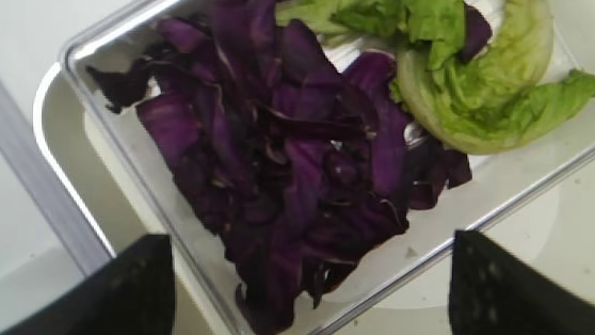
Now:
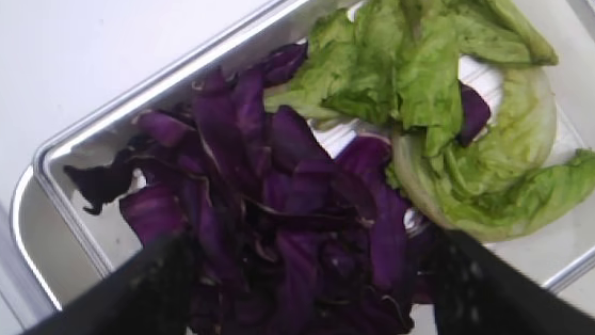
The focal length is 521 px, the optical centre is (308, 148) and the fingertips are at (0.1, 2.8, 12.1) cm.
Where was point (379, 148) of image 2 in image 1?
[384, 65]
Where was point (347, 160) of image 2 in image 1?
[353, 75]
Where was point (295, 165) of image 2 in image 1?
[304, 77]
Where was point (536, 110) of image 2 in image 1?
[535, 31]
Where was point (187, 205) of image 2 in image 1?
[201, 112]
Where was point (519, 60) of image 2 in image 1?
out of view
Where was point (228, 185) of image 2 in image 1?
[241, 91]
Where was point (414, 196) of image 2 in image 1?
[415, 109]
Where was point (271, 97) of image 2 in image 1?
[283, 11]
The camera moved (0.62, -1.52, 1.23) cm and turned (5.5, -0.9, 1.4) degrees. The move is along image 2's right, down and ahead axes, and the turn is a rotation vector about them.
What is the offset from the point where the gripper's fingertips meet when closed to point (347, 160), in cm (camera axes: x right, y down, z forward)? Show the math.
Match in image 1: (353, 75)
Lens distortion: small
Corrected for the turn = (353, 75) rotated by (-5.5, 0.9, -1.4) degrees = (360, 124)
Disparity in y = 124 − 160 = -36 px
Pixels from centre = 124 − 148 = -24 px
Depth = (focal length × move down − pixels from centre × move ahead) ÷ disparity = (521 × (-1.52) − (-24) × 1.23) ÷ (-36) = (-791.92 − (-29.52)) ÷ (-36) = -762.4 ÷ (-36) = 21.2 cm
Right of the camera = (x − centre x) × depth ÷ focal length = (347 − 308) × 21.2 ÷ 521 = 1.6 cm
Down from the camera = (y − centre y) × depth ÷ focal length = (160 − 148) × 21.2 ÷ 521 = 0.5 cm
Offset = (right, down, depth) − fingertips = (1.6, 0.5, 21.2) − (0.1, 2.8, 12.1) = (1.5, -2.3, 9.1) cm
Between the fingers? no
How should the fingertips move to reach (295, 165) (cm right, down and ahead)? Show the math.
Match in image 1: (304, 77)
Lens distortion: small
Corrected for the turn = (304, 77) rotated by (-5.5, 0.9, -1.4) degrees = (311, 127)
Disparity in y = 127 − 165 = -38 px
Pixels from centre = 127 − 148 = -21 px
Depth = (focal length × move down − pixels from centre × move ahead) ÷ disparity = (521 × (-1.52) − (-21) × 1.23) ÷ (-38) = (-791.92 − (-25.83)) ÷ (-38) = -766.09 ÷ (-38) = 20.2 cm
Right of the camera = (x − centre x) × depth ÷ focal length = (295 − 308) × 20.2 ÷ 521 = -0.5 cm
Down from the camera = (y − centre y) × depth ÷ focal length = (165 − 148) × 20.2 ÷ 521 = 0.7 cm
Offset = (right, down, depth) − fingertips = (-0.5, 0.7, 20.2) − (0.1, 2.8, 12.1) = (-0.6, -2.1, 8.1) cm
Between the fingers? no
